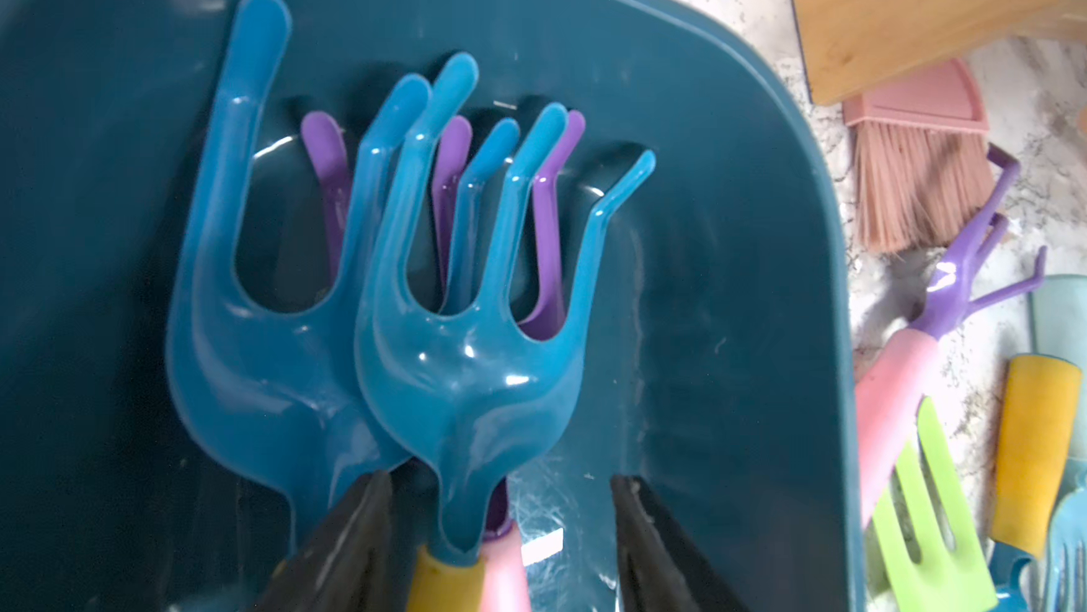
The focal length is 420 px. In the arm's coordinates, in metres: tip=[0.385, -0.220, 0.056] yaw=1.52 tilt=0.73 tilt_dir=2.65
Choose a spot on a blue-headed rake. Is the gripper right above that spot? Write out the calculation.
Blue-headed rake: pixel (476, 368)
Where the gripper would land: (456, 456)
Offset right in the image: about -0.004 m
Offset up in the image: about 0.026 m
Image right, in the arm's axes = (cos(yaw), sin(yaw)) = (cos(1.52), sin(1.52)) = (0.051, 0.999)
Image up, in the arm's axes = (-sin(yaw), cos(yaw)) = (-0.999, 0.051)
Move = offset right * image right + offset up * image up = -0.004 * (0.051, 0.999) + 0.026 * (-0.999, 0.051) = (-0.026, -0.003) m
Target = tip + move = (0.385, -0.220) + (-0.026, -0.003) = (0.359, -0.223) m
Length of the move = sqrt((-0.026)^2 + (-0.003)^2) = 0.026 m
Lined up (within 0.02 m)? 0.026 >= 0.02, so no
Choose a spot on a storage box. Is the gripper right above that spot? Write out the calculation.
Storage box: pixel (733, 201)
Where the gripper would land: (456, 456)
Offset right in the image: about 0.067 m
Offset up in the image: about 0.068 m
Image right, in the arm's axes = (cos(yaw), sin(yaw)) = (cos(1.52), sin(1.52)) = (0.051, 0.999)
Image up, in the arm's axes = (-sin(yaw), cos(yaw)) = (-0.999, 0.051)
Move = offset right * image right + offset up * image up = 0.067 * (0.051, 0.999) + 0.068 * (-0.999, 0.051) = (-0.065, 0.070) m
Target = tip + move = (0.385, -0.220) + (-0.065, 0.070) = (0.320, -0.150) m
Length of the move = sqrt((-0.065)^2 + 0.070^2) = 0.096 m
Lined up (within 0.02 m)? 0.096 >= 0.02, so no
